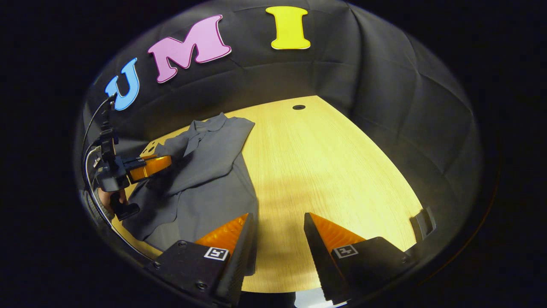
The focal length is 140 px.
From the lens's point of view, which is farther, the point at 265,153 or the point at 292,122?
the point at 292,122

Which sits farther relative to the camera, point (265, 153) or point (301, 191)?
point (265, 153)

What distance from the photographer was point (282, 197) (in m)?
0.241

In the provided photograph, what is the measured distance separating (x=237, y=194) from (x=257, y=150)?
0.151 meters

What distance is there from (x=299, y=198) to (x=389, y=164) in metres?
0.224

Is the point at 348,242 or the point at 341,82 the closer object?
the point at 348,242

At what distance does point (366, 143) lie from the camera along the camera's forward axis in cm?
29.5

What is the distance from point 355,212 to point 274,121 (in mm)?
406

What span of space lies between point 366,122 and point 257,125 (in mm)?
516

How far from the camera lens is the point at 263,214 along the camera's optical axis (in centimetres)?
22.1

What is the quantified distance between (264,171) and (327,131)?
220 millimetres

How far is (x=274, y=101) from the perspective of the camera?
2.036 feet

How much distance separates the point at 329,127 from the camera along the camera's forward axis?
1.245ft

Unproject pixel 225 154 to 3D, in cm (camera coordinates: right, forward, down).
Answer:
(-12.9, 34.7, -1.0)

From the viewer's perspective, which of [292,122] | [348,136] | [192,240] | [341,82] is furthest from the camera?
[341,82]

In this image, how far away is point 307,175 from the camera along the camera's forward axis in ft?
0.877

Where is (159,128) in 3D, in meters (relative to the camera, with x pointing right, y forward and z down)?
(-0.684, 0.579, -0.192)

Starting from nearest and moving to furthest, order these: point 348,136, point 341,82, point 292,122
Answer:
1. point 348,136
2. point 292,122
3. point 341,82

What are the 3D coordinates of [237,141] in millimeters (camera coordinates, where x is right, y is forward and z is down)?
(-107, 386, -53)

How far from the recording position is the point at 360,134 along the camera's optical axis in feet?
1.065

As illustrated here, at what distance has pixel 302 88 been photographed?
0.570 meters

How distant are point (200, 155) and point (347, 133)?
1.431 feet

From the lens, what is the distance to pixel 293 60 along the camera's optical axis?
1.435ft
